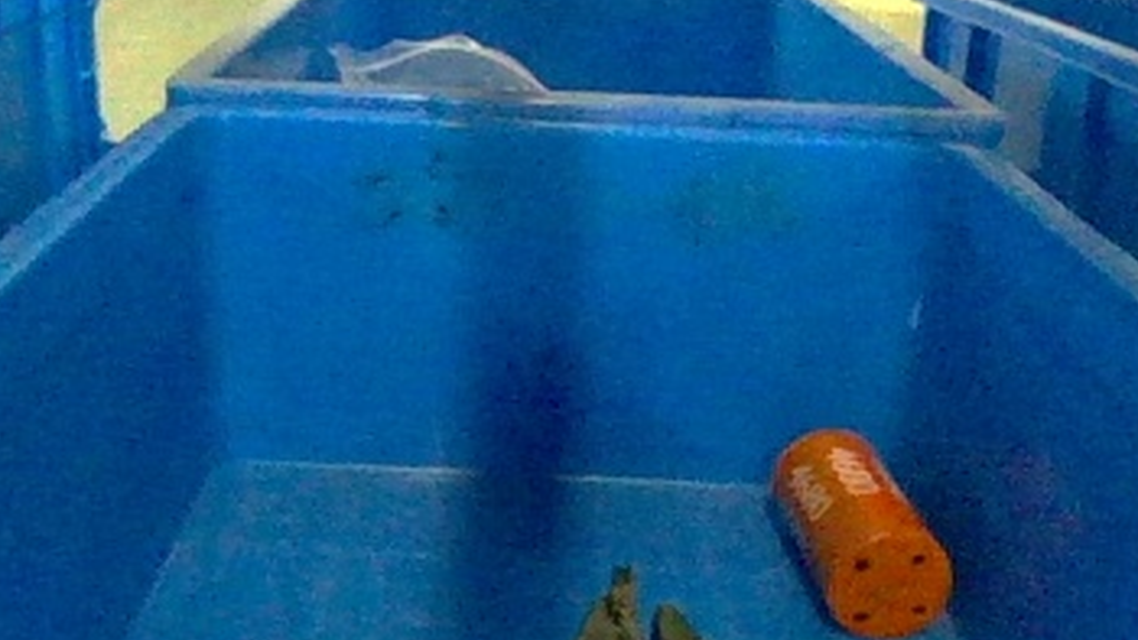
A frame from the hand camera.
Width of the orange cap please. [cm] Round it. 4 centimeters
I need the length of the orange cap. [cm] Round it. 9 centimeters
